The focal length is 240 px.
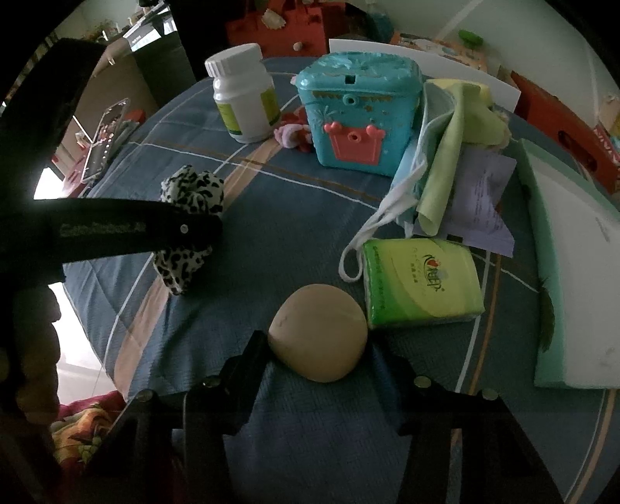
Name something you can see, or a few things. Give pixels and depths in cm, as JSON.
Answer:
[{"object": "green tissue pack", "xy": [421, 283], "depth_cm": 10.5}, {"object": "beige soft ball", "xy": [318, 331], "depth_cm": 10.5}, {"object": "yellow-green cloth", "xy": [457, 128], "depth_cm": 9.8}]

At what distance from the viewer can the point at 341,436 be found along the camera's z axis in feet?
0.321

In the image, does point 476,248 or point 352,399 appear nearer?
point 352,399

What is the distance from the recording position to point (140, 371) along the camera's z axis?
0.119 m

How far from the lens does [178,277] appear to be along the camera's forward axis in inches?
4.78

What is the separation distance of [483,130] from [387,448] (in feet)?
0.728

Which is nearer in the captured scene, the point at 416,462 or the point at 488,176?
the point at 416,462

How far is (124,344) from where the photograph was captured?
128 millimetres

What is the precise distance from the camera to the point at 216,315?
0.431ft

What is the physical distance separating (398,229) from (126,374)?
0.214 metres

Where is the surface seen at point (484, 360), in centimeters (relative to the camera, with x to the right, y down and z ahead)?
(9.7, 5.0, 10.3)

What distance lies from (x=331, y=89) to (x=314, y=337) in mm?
135

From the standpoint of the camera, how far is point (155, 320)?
13.4 centimetres

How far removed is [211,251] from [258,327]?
5.7 cm

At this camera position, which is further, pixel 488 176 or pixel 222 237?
pixel 222 237

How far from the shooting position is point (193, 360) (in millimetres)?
121

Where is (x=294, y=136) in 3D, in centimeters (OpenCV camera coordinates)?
(-1.6, -11.1, 17.0)

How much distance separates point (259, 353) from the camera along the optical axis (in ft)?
0.329
